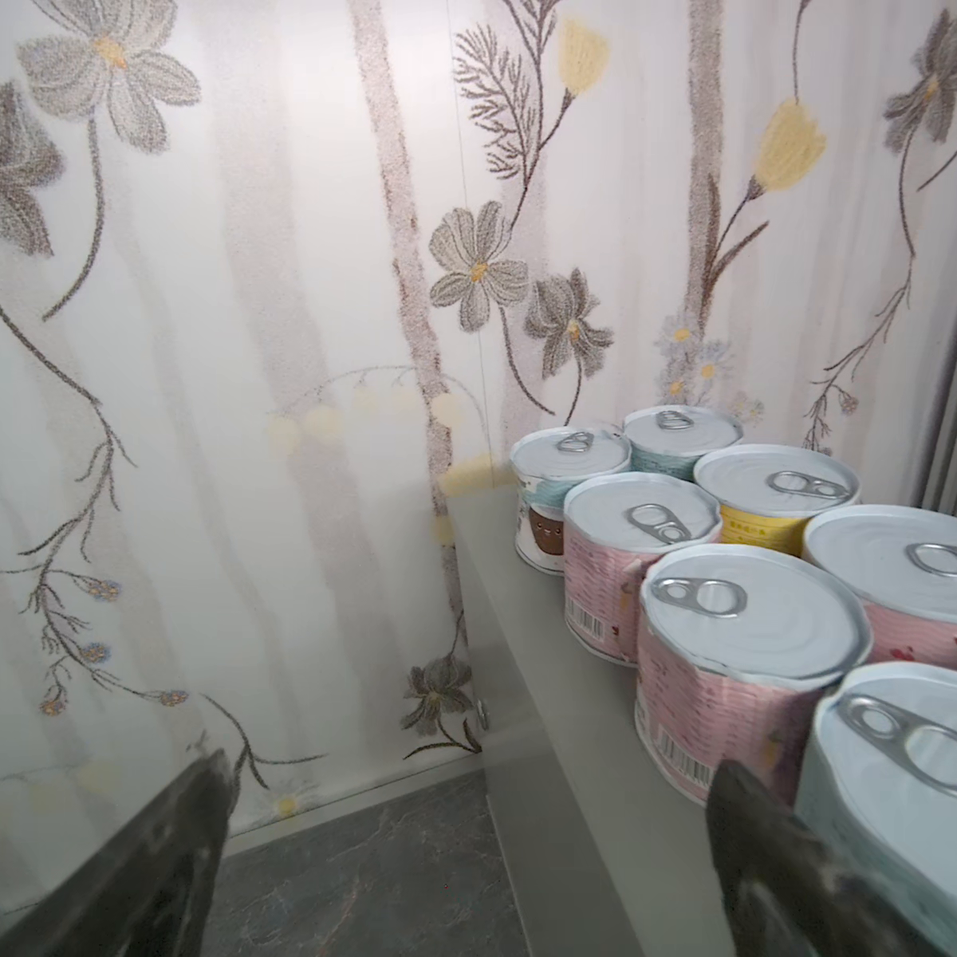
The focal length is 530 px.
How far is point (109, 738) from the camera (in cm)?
52.8
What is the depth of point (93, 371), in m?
0.421
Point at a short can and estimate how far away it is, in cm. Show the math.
Location: (635, 516)
Edges: (570, 629), (668, 476)
Size in pixels = √((668 - 570)² + (629 - 476)²) = 182 px
Actual size ≈ 9.0 cm
Depth = focal length × actual size / size in pixels = 530 × 9.0 / 182 = 26.2 cm
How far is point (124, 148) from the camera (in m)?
0.380
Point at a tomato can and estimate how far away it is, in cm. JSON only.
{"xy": [773, 486], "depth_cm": 26.9}
